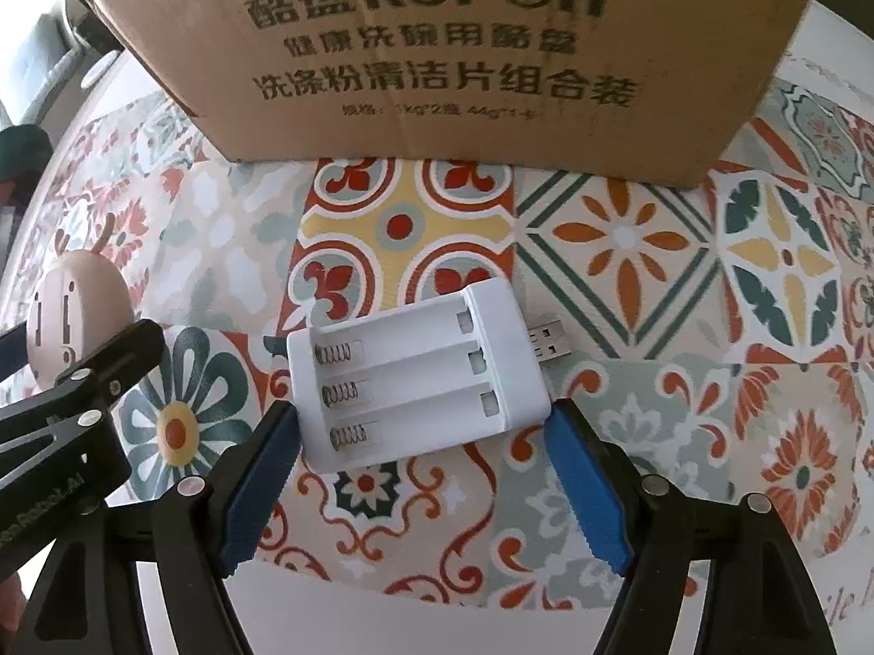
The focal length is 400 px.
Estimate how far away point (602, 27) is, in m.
0.082
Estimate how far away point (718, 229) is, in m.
0.136
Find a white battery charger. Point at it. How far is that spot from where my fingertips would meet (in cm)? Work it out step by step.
Where the fingertips would meet: at (426, 412), depth ≈ 12.9 cm
White battery charger: at (417, 375), depth ≈ 11.7 cm
Ahead = object depth - fingertip depth = 11.7 - 12.9 = -1.2 cm
Right of the fingertips ≈ -0.3 cm
Down from the fingertips ≈ -1.5 cm
Distance = √(ahead² + right² + down²) = √((-1.2)² + (-0.3)² + (-1.5)²) = 1.9 cm
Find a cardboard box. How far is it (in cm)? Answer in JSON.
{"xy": [456, 8], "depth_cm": 8.7}
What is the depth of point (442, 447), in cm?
11.2
